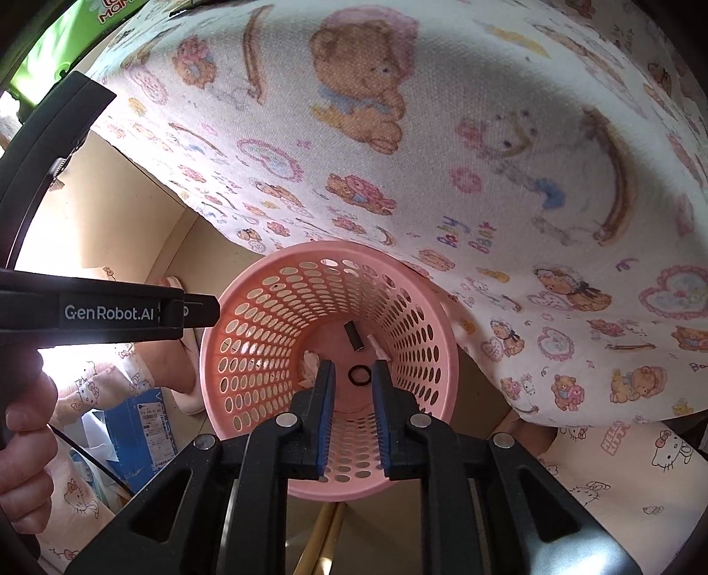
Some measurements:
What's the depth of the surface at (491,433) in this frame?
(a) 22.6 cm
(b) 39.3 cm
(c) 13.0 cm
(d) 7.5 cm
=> b
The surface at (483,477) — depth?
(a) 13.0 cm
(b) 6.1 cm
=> b
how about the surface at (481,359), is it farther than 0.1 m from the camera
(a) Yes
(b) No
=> a
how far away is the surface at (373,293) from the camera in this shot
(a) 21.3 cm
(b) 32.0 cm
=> b
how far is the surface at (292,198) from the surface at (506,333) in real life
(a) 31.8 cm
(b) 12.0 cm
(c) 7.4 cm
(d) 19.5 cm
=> d
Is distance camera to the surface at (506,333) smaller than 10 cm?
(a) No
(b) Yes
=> a
